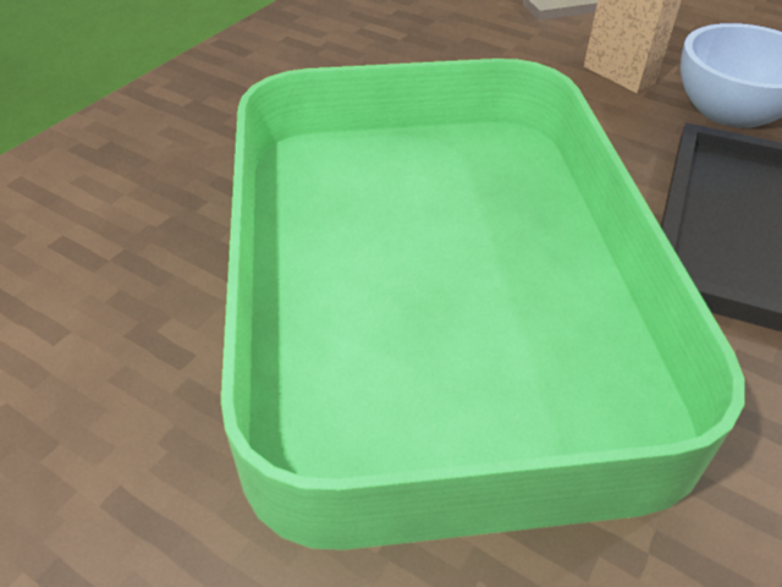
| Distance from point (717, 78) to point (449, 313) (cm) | 23 |
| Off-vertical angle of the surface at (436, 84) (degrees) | 0 |
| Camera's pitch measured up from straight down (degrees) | 44 |
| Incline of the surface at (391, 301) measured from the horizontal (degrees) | 0 |
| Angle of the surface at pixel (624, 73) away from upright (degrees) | 0 |
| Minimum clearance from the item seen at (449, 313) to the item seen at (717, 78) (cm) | 9 |
